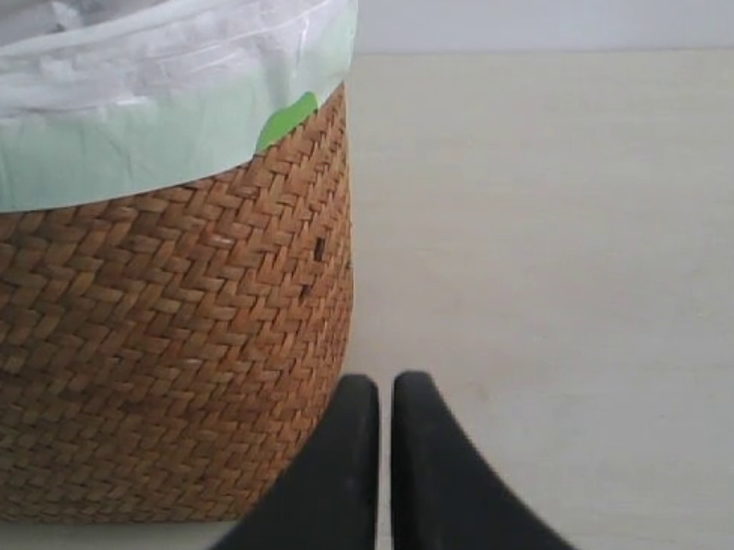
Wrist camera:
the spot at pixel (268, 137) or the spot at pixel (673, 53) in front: the spot at pixel (268, 137)
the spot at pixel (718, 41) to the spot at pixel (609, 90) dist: 12.6 cm
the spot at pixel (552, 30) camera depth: 61.1 cm
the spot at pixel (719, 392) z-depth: 32.7 cm
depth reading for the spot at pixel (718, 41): 59.6 cm
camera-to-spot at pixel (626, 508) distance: 28.7 cm
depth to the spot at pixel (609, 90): 55.1 cm
